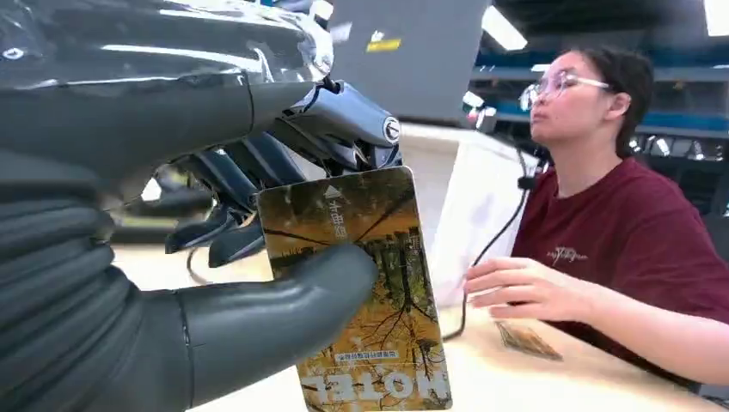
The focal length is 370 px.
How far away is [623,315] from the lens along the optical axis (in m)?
0.39

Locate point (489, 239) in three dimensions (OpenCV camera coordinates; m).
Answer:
(0.184, 0.050, 0.571)

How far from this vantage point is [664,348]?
387 millimetres

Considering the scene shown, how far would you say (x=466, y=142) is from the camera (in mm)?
479

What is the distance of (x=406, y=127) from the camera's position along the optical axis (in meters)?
0.53

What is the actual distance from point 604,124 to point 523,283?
14.17 inches

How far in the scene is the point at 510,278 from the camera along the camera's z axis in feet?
1.32

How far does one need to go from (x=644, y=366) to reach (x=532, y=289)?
210 millimetres

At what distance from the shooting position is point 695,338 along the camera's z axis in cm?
38.1

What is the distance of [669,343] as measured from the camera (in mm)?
385

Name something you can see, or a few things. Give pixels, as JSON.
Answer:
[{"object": "card", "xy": [373, 303]}]

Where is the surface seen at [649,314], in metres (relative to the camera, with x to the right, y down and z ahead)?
(0.303, 0.116, 0.395)

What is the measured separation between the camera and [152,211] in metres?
0.55
